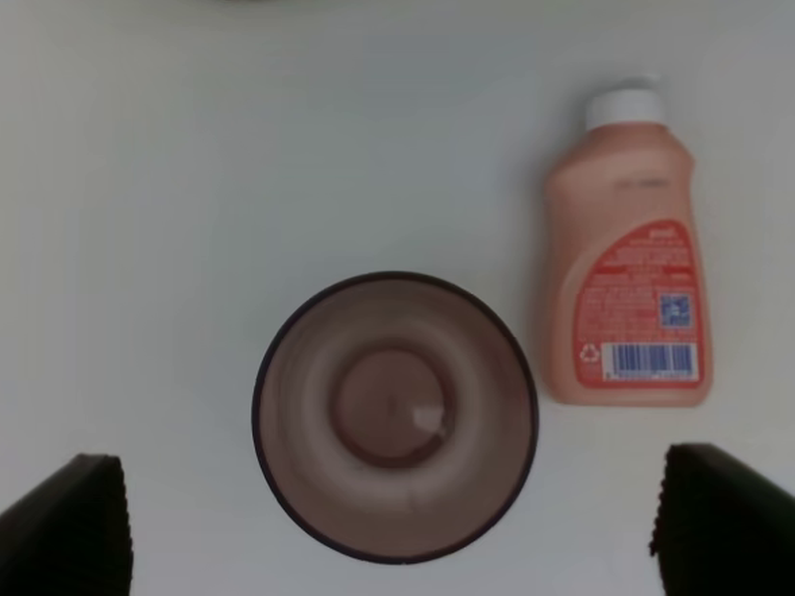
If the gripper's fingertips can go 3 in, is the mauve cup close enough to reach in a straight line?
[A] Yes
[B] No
[B]
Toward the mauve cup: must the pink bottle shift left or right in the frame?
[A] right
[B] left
[B]
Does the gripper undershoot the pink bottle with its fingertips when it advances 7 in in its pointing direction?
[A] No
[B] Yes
[A]
